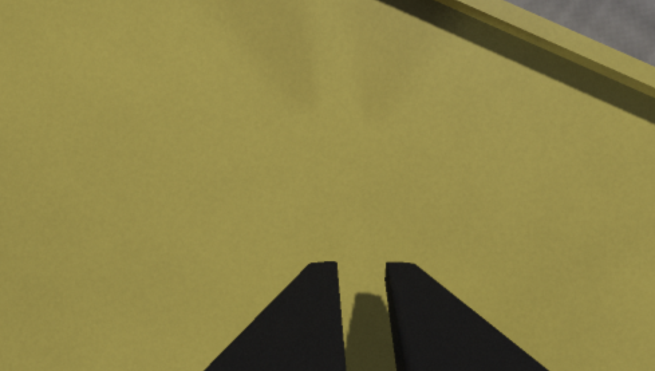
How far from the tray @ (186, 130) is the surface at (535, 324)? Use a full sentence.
The direct distance between the surface at (535, 324) and the tray @ (186, 130) works out to 6.6 centimetres.

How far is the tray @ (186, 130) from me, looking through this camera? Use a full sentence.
The range from the camera to the tray @ (186, 130) is 13.1 centimetres.

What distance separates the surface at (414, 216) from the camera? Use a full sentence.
In camera coordinates, the surface at (414, 216) has a depth of 13.0 centimetres.

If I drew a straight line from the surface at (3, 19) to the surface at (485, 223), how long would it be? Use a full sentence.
The Euclidean distance from the surface at (3, 19) to the surface at (485, 223) measures 8.9 centimetres.

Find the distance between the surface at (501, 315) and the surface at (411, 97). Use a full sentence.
The segment joining the surface at (501, 315) and the surface at (411, 97) has a length of 3.8 centimetres.

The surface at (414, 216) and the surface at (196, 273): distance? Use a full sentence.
The distance separating the surface at (414, 216) and the surface at (196, 273) is roughly 3.8 centimetres.

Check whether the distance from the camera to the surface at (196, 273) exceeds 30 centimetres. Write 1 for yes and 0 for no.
0

